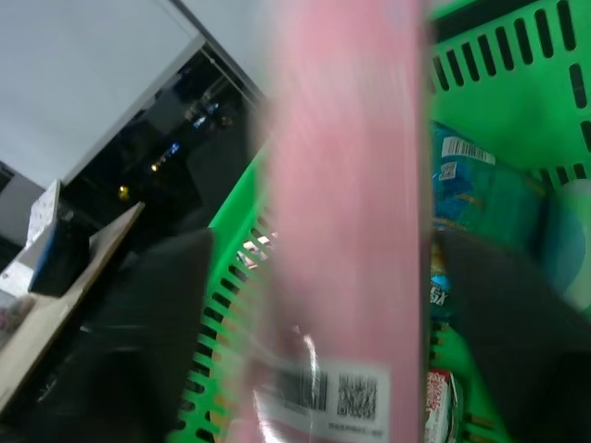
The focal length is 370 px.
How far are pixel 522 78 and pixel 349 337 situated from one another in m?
0.26

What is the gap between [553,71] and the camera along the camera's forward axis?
24.4 centimetres

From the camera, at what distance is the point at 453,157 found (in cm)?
27.9

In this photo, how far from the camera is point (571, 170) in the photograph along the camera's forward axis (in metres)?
0.29

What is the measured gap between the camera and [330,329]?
0.09 meters

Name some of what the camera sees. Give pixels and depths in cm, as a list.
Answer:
- glossy blue packet (481, 195): 27.0 cm

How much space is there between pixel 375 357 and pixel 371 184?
4.1 cm

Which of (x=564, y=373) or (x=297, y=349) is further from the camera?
(x=297, y=349)

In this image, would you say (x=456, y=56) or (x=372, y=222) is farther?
(x=456, y=56)

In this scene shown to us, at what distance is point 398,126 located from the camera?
0.09 metres

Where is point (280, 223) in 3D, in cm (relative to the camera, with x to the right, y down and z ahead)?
(-0.4, 0.1, 10.6)

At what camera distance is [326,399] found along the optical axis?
8.3 centimetres

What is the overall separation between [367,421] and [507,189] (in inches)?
9.86

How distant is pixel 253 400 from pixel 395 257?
0.178 ft

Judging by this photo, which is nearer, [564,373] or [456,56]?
[564,373]

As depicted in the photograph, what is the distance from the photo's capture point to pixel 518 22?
23.9 centimetres

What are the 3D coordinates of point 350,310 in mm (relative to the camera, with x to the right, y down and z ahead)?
(13, 21, 89)

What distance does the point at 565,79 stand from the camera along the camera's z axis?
0.24m
